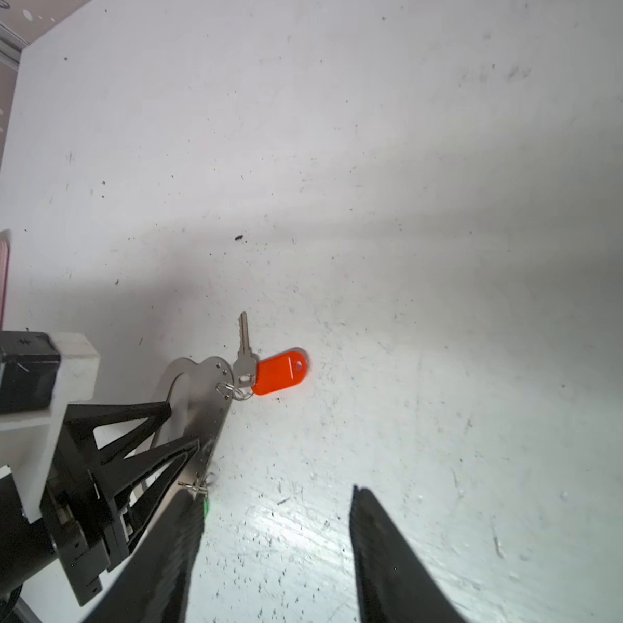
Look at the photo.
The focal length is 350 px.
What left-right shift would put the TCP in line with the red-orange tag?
0.9 cm right

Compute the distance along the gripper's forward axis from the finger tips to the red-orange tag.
13.8 cm

